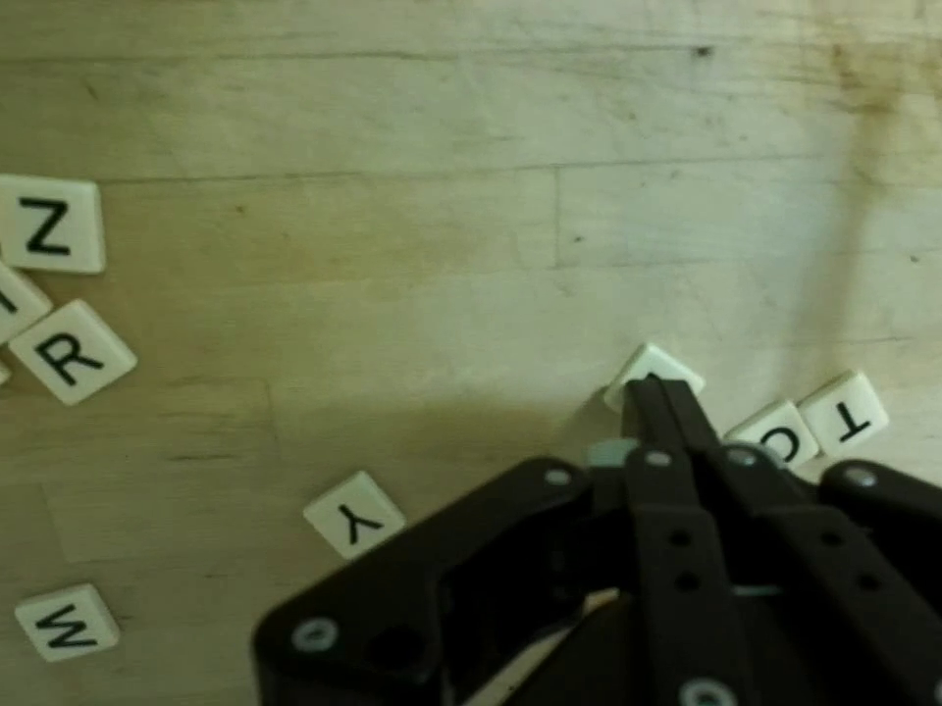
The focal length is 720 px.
[request] Wider than 1 centimeter? I mean the W-or-M block at x=69, y=622.
[reply] yes
[request] which of the rusty brown stain at x=930, y=82 and the round-letter block at x=773, y=428 does the camera see from farther away
Reply in plain English.
[reply] Of the rusty brown stain at x=930, y=82 and the round-letter block at x=773, y=428, the more distant from the viewpoint is the round-letter block.
[request] What's the depth of the W-or-M block at x=69, y=622 in this frame? Reply in plain English.
[reply] The W-or-M block at x=69, y=622 appears at a camera distance of 18.2 centimeters.
